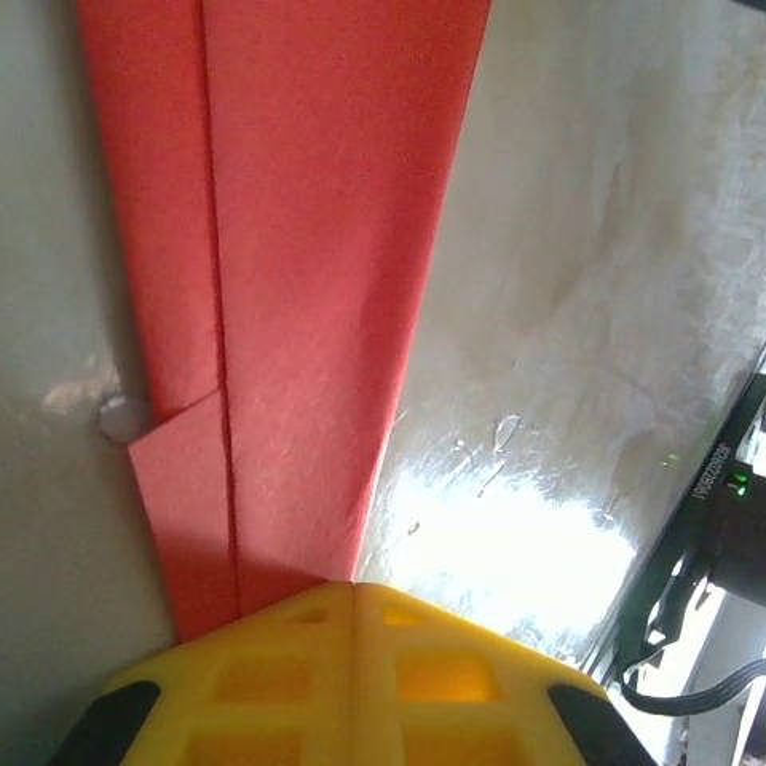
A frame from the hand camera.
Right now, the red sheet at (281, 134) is 6.7 cm from the gripper tips.
